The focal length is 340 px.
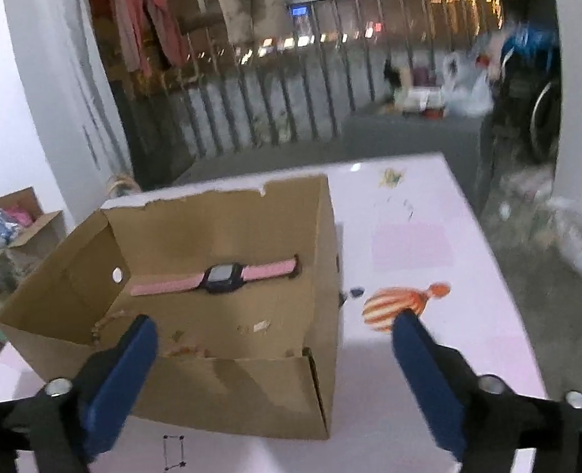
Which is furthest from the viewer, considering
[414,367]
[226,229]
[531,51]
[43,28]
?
[531,51]

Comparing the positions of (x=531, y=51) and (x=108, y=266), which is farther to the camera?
(x=531, y=51)

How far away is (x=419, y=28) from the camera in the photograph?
184.1cm

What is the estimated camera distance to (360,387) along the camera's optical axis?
247 millimetres

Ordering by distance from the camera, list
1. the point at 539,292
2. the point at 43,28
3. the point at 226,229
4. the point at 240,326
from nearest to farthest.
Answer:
1. the point at 240,326
2. the point at 226,229
3. the point at 539,292
4. the point at 43,28

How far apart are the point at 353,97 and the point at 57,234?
201.0 cm

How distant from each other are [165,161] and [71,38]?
1.19m

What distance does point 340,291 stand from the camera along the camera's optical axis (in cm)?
34.8

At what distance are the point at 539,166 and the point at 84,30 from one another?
2.20 meters

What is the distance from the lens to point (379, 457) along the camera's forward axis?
0.19m

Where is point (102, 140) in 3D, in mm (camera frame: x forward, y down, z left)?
(1328, -437, 856)

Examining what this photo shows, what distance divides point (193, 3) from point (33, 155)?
173.6cm

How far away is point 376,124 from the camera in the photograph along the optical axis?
1177mm

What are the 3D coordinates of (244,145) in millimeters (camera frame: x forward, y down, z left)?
(2491, -686, 348)

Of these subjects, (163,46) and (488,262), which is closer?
(488,262)

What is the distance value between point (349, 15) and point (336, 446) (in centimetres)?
234.2

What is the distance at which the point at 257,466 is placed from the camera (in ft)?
0.66

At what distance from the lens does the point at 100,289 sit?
1.252 feet

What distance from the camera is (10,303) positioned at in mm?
246

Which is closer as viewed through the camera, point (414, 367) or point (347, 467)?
point (414, 367)

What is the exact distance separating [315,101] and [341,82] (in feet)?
0.75

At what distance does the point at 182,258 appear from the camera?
41.2 centimetres

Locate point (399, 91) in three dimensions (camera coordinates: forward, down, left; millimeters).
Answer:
(1241, -583, -446)
